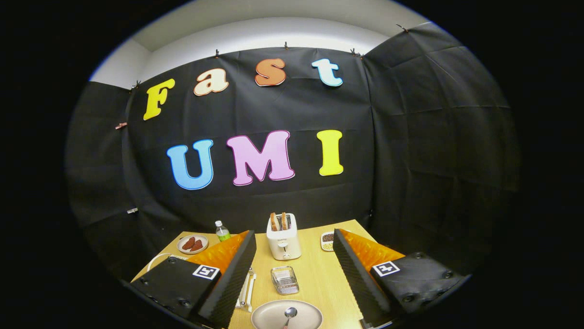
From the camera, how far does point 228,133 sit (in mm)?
801

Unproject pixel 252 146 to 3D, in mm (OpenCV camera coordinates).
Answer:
(-212, -114, 825)

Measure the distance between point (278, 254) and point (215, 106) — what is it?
917 mm

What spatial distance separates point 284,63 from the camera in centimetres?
83.4

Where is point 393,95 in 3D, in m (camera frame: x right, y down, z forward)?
(0.647, -0.513, 0.767)

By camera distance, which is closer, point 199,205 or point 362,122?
point 199,205

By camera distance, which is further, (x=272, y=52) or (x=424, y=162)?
(x=272, y=52)

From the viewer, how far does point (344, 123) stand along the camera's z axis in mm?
916

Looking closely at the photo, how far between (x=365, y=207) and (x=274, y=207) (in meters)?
0.626

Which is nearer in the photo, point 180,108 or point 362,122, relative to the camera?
point 180,108

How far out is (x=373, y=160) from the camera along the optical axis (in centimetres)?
96.8

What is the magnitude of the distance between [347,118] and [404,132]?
377 mm

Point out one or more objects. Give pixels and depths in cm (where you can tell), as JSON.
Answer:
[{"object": "dish rack", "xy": [247, 291]}, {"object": "spoon", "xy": [289, 314]}, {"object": "toaster", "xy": [283, 236], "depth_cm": 52.1}, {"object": "wire basket", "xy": [285, 280]}, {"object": "wooden table", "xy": [320, 279], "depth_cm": 40.8}]

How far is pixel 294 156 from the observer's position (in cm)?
86.9

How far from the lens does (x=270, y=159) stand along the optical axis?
0.846 m

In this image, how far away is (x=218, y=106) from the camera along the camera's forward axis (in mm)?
784

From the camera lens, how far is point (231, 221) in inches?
32.34

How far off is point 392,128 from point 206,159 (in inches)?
44.46
